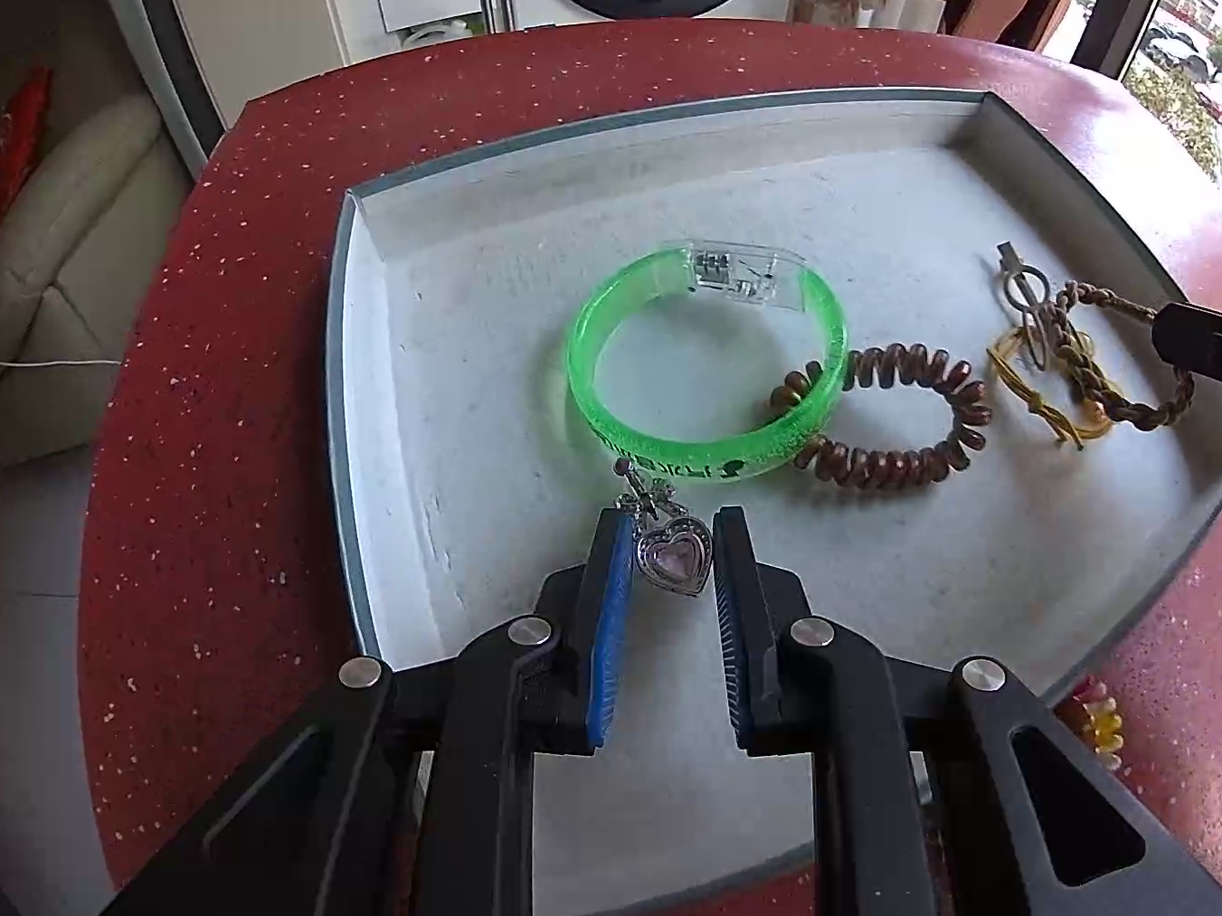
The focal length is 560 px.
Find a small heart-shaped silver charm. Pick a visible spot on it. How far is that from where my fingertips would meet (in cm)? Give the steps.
Where the fingertips would meet: pixel (673, 527), depth ~ 13.1 cm
Small heart-shaped silver charm: pixel (675, 556), depth ~ 12.8 cm
Ahead = object depth - fingertip depth = 12.8 - 13.1 = -0.3 cm
Right of the fingertips ~ 0.1 cm
Down from the fingertips ~ 0.7 cm
Distance = sqrt(ahead**2 + right**2 + down**2) = sqrt((-0.3)**2 + 0.1**2 + 0.7**2) = 0.8 cm
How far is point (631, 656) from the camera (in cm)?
12.2
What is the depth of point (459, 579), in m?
0.130
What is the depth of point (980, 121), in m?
0.231
